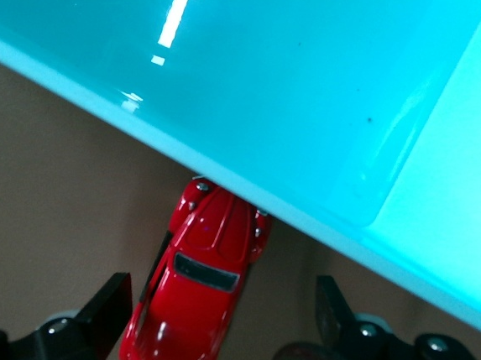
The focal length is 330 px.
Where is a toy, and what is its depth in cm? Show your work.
Location: (179, 324)
Edges: (153, 266), (236, 302)
Size in the image = √((236 − 153)² + (302 − 266)²) = 90 px
Physical size ≈ 3.8 cm
Depth = focal length × physical size ÷ size in the image = 330 × 3.8 ÷ 90 = 13.9 cm
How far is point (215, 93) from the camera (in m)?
0.16
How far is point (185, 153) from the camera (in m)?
0.12
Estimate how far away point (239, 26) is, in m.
0.16
